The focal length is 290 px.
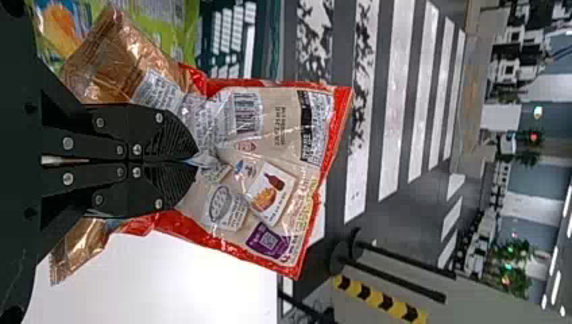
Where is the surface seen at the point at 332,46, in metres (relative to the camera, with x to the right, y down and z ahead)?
(0.333, -0.819, 2.093)

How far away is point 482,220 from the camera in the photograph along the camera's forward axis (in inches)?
397.69

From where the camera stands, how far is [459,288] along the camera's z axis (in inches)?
99.28

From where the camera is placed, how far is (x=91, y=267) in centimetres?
40.8

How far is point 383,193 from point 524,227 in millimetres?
12195

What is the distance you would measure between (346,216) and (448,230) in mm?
5400

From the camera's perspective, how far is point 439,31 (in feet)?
12.995

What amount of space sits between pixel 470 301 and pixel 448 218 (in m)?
4.756

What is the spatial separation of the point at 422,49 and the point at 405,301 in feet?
9.450

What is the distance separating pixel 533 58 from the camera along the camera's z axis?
7.267 m

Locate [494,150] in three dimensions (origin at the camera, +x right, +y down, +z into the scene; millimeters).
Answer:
(5044, -245, 7024)

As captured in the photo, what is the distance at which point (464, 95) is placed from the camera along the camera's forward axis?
5.708 metres

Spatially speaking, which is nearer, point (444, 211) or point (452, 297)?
point (452, 297)

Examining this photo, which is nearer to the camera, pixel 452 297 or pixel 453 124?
pixel 452 297

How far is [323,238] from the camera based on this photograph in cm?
239.2

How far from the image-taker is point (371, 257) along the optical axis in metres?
3.083

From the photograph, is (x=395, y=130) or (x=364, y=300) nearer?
(x=364, y=300)

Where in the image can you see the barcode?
(246,114)
